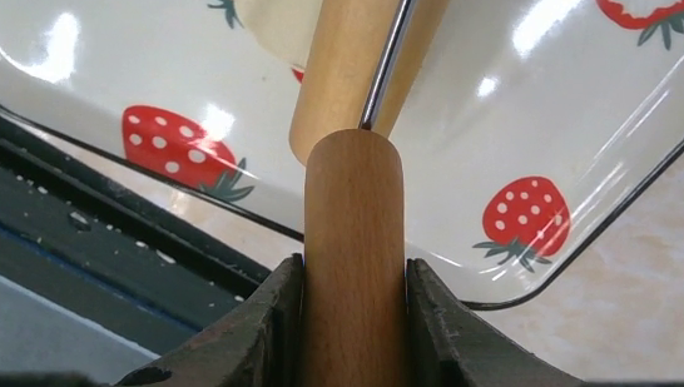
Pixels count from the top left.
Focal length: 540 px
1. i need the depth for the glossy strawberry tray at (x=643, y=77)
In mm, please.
231 mm
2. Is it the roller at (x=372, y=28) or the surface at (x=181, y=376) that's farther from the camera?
the roller at (x=372, y=28)
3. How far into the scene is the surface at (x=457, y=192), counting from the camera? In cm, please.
29.2 cm
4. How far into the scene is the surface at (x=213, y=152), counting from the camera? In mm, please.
311 mm
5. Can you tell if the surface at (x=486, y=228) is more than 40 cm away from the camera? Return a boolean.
false
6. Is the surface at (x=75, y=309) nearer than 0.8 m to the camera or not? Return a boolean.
true
